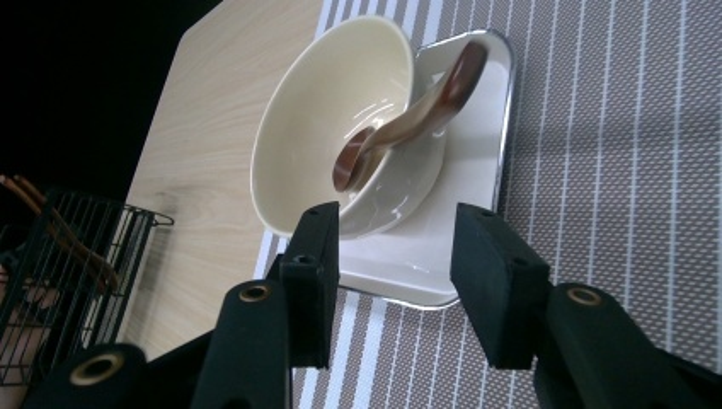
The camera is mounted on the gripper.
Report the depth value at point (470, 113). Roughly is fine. Roughly 0.21 metres
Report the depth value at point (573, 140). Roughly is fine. Roughly 0.17 metres
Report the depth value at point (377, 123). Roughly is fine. Roughly 0.24 metres
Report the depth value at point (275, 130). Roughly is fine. Roughly 0.24 metres
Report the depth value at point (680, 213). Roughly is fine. Roughly 0.14 metres
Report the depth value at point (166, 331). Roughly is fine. Roughly 0.41 metres
